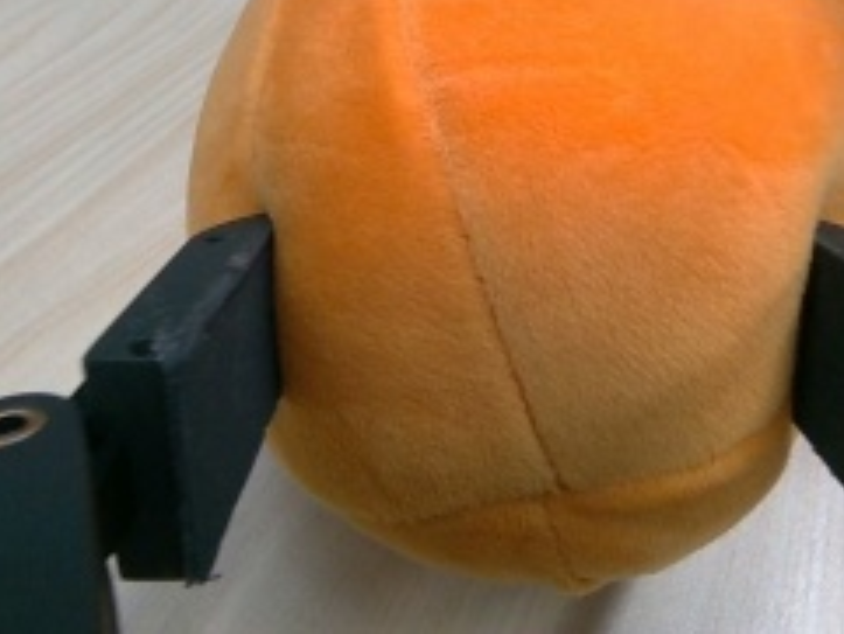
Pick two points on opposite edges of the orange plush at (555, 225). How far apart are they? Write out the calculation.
True span ≈ 7.5 cm
Endpoints: (215, 84), (793, 325)
Apparent span = √((793 - 215)² + (325 - 84)²) = 626 px
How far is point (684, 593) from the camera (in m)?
0.145
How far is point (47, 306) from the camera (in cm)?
18.8
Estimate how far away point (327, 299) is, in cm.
8.2
